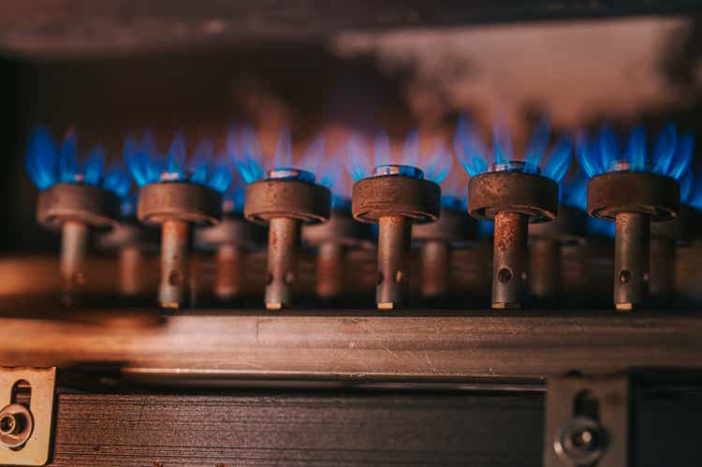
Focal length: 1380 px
Q1. the depth at the gas burner at pixel column 511, row 199?
A1. 405 millimeters.

Q2. If you stretched a string from the gas burner at pixel column 511, row 199 straight to the vertical metal pipe at pixel column 631, row 259, how long would it be?
A2. 40 millimeters.

Q3. How far is the rusty burner cap at pixel column 633, row 195 from me, looking through this camera?
A3. 401 millimeters.

Q4. What is the true 3D distance from the rusty burner cap at pixel column 633, row 195 to the spot at pixel column 593, row 1?
A4. 203 millimeters.

Q5. Which is farther out, the spot at pixel column 667, row 186 or the spot at pixel column 593, row 1?
A5. The spot at pixel column 593, row 1.

Q6. Give me the depth of the vertical metal pipe at pixel column 631, row 259.
A6. 407 millimeters.

Q7. Report the depth value at the spot at pixel column 453, row 350.
A7. 390 millimeters.

Q8. Distance of the spot at pixel column 625, row 206 from the lens?
A8. 402 millimeters.

